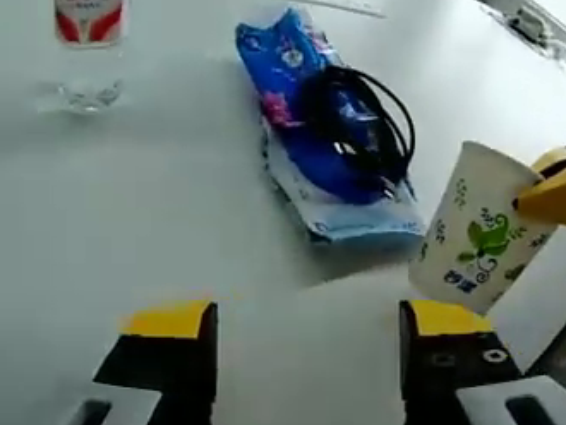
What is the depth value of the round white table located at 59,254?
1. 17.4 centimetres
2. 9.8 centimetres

1.

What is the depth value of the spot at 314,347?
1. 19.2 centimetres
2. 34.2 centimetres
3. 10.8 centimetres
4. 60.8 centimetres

1.

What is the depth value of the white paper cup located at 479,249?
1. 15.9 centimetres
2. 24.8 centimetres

1.

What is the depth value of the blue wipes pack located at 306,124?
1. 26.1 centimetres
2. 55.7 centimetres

1.

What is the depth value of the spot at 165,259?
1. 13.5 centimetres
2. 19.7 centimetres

2.

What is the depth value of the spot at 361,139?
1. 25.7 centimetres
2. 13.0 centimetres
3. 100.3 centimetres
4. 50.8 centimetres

1.

